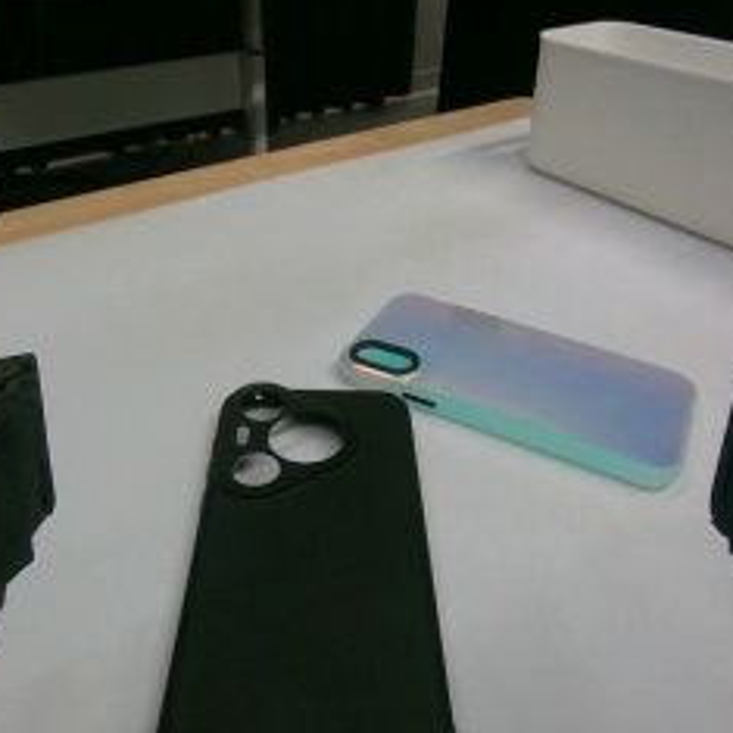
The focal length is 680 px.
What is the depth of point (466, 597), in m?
0.22
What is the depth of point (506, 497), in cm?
25.2
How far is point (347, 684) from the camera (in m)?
0.18
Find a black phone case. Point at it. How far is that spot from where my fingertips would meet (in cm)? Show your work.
Where the fingertips would meet: at (378, 371), depth ≈ 11.2 cm
Black phone case: at (307, 637), depth ≈ 19.5 cm
Forward = object depth − fingertip depth = 19.5 − 11.2 = 8.3 cm
Right of the fingertips ≈ -1.3 cm
Down from the fingertips ≈ 7.8 cm
Total distance = √(forward² + right² + down²) = √(8.3² + (-1.3)² + 7.8²) = 11.5 cm
